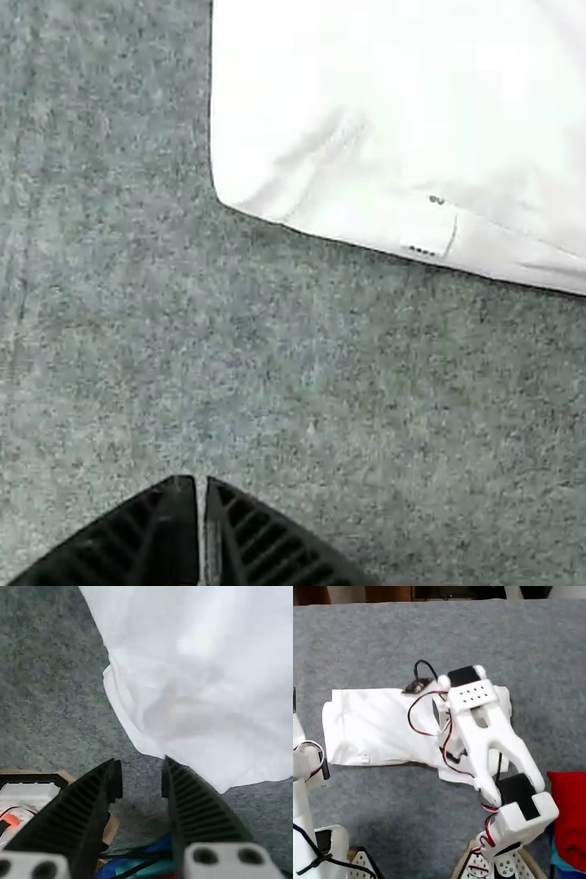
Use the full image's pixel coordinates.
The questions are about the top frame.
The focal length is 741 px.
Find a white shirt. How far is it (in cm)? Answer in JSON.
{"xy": [505, 107], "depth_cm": 20.7}
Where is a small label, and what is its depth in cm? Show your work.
Position in the image: (426, 240)
Endpoints: (427, 196), (427, 258)
Apparent span = 258 − 196 = 62 px
Real span ≈ 1.8 cm
Depth = focal length × real span / apparent span = 741 × 1.8 / 62 = 21.5 cm
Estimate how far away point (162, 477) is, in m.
0.24
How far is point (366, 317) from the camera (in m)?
0.23
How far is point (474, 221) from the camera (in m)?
0.21
